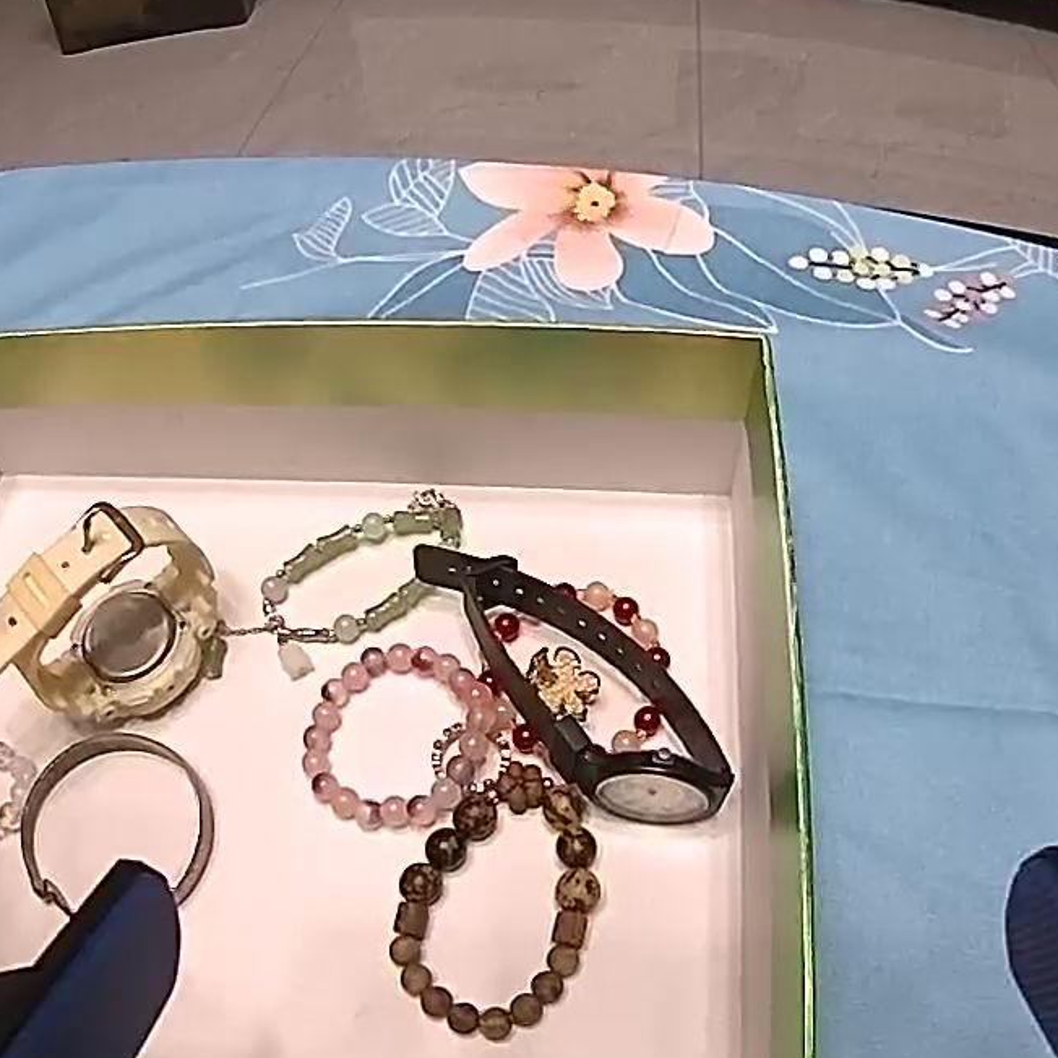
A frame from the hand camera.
Operator: If you numbered the cream watch @ (141, 645) and the black watch @ (656, 784) from right to left, which would get number 1: the black watch @ (656, 784) or the cream watch @ (141, 645)?
Robot: The black watch
Operator: If the black watch @ (656, 784) started tipping sideways toward the cream watch @ (141, 645), which side of the black watch @ (656, 784), right or left as the camera sees it, would need a brace?
Robot: Left
